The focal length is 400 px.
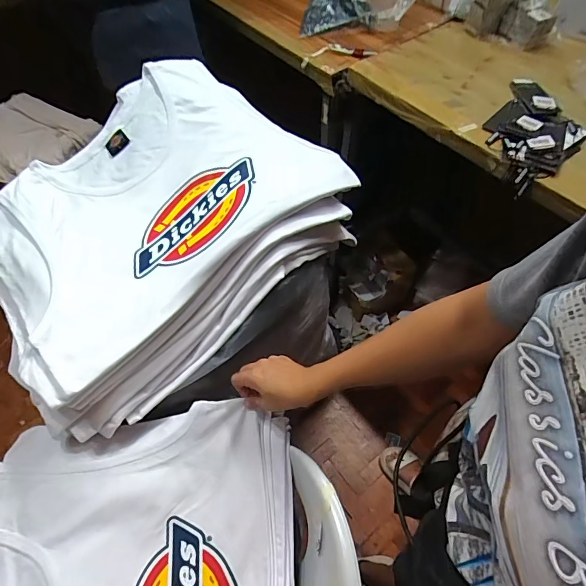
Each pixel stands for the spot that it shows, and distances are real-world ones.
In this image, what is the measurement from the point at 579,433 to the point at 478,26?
2.954 feet

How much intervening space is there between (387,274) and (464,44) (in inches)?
26.31

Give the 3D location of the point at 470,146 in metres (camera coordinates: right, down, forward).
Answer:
(0.288, -0.237, 0.662)

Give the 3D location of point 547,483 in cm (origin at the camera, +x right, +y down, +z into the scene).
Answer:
(13.9, 10.4, 21.3)

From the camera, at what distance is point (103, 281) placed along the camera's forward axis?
0.55 metres

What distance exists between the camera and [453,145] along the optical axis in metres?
0.68

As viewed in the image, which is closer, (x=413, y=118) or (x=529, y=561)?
(x=529, y=561)

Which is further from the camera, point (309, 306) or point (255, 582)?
point (309, 306)

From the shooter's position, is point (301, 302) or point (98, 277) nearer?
point (98, 277)

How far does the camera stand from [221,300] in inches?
21.69

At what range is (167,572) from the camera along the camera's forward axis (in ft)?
1.58

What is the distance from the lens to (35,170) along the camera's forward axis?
2.168 feet

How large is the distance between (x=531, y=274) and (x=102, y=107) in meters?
1.39

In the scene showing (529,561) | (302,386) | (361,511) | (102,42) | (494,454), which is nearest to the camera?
(529,561)

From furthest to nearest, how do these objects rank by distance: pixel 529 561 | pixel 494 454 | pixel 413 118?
pixel 413 118 > pixel 494 454 > pixel 529 561

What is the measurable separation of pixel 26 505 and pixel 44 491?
0.085 feet

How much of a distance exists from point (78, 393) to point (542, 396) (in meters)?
0.47

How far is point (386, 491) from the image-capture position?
1129mm

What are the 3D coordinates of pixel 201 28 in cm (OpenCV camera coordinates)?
(-23.1, -66.2, 103.1)

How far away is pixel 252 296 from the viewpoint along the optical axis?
0.56 meters

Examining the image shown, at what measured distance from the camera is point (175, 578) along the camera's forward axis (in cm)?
47.9

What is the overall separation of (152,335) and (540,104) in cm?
73.0

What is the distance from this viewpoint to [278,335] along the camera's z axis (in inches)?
26.65
